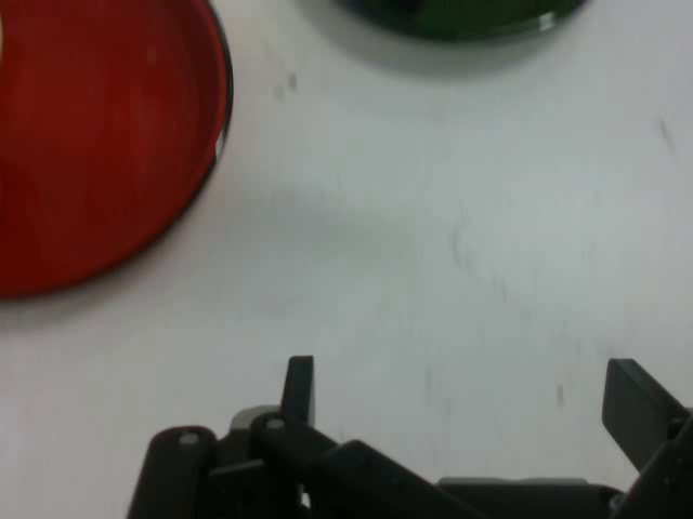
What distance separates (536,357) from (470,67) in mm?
187

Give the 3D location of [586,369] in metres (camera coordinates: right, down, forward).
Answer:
(0.137, 0.064, 0.378)

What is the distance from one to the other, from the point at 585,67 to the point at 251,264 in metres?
0.25

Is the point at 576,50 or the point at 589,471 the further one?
the point at 576,50

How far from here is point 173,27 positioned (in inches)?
15.81

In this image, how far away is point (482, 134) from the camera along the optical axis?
0.41 meters

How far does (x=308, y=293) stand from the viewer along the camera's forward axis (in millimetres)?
383

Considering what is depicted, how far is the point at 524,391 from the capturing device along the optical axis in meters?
0.37

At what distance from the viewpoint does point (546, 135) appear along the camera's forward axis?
41.6 centimetres

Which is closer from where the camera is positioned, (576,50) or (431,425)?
(431,425)

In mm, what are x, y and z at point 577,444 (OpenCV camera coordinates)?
(128, 104, 367)

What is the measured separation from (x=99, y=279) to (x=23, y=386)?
2.77 inches

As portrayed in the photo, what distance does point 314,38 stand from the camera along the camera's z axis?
0.42 metres

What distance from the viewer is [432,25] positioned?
40.7 cm

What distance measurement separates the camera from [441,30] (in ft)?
1.34

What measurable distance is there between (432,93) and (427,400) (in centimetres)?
19.1
